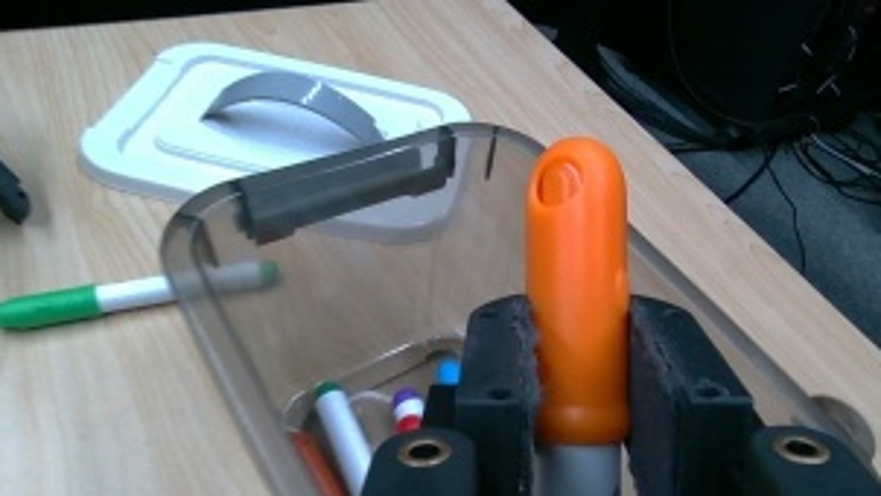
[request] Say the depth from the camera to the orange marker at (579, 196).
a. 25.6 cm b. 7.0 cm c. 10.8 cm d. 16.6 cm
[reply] c
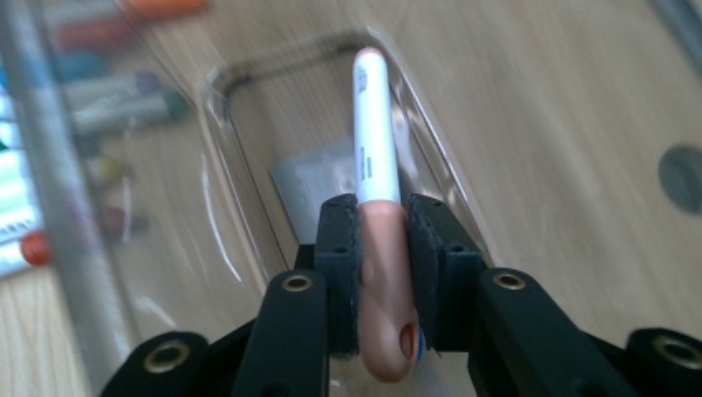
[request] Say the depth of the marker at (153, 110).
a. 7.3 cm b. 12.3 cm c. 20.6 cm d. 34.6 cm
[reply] c
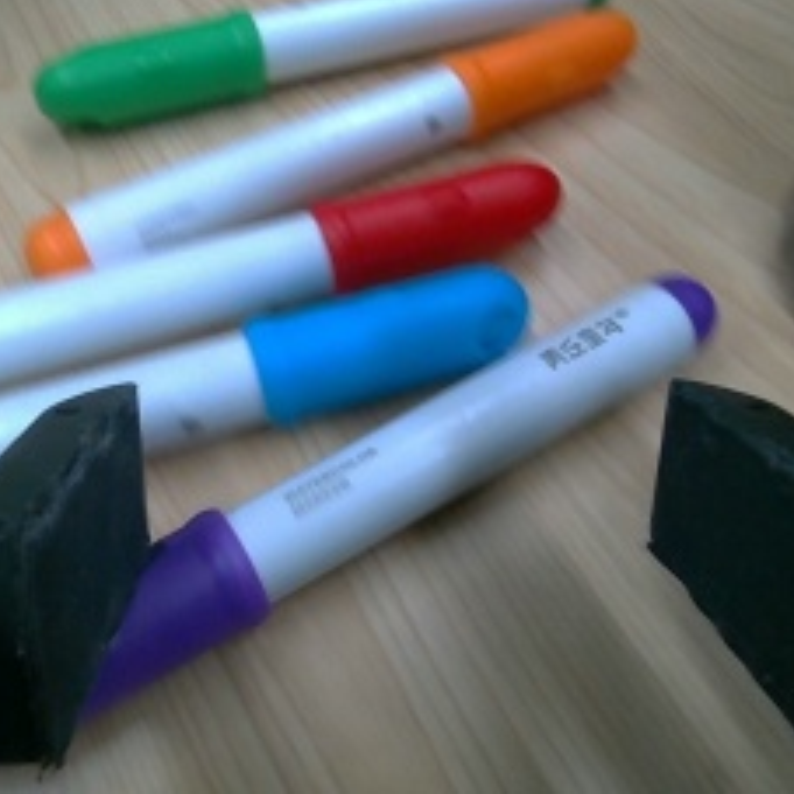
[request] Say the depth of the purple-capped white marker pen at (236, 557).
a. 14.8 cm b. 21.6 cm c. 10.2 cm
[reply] c
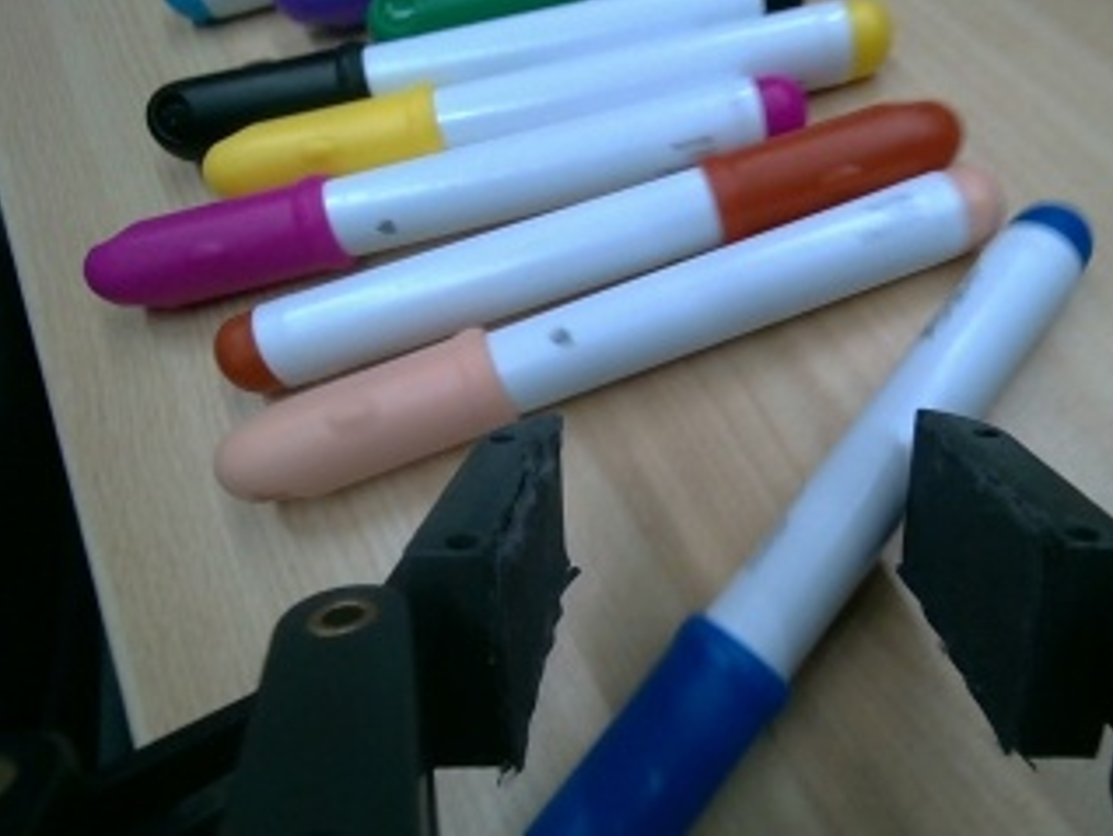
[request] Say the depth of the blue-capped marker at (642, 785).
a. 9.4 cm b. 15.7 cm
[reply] a
